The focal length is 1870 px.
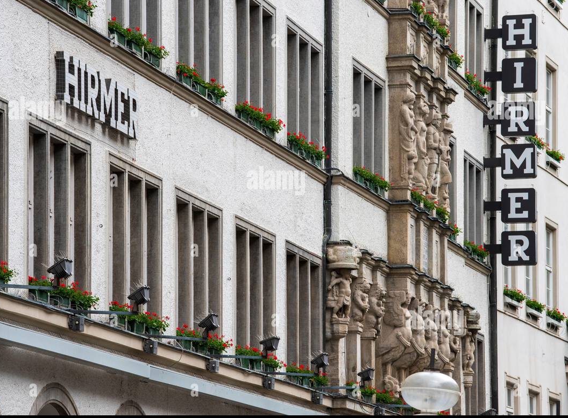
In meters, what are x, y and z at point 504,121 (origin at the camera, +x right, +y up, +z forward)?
(4.71, 1.88, 40.11)

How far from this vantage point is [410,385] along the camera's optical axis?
1829cm

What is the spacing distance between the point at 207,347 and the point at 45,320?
5180mm

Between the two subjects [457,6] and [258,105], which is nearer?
[258,105]

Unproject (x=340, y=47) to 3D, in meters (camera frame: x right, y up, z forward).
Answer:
(0.90, 2.55, 29.62)

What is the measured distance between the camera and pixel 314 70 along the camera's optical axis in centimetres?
2903

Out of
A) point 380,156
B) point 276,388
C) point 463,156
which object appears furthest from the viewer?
point 463,156

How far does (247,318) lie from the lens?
2563 centimetres

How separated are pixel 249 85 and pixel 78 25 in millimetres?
6273

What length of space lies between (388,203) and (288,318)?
475 centimetres

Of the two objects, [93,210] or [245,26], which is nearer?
[93,210]

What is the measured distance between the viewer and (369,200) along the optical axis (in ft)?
100

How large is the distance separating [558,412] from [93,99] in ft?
80.5

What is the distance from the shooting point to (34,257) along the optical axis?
1954 cm

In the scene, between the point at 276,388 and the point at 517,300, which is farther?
the point at 517,300

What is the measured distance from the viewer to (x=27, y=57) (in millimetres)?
19064

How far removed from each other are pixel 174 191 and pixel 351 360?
740cm

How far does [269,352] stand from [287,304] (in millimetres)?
1691

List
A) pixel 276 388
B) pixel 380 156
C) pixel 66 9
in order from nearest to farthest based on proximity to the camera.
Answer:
pixel 66 9
pixel 276 388
pixel 380 156

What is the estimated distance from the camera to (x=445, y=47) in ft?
113

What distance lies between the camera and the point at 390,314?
31433mm

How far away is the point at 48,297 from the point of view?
19.2m
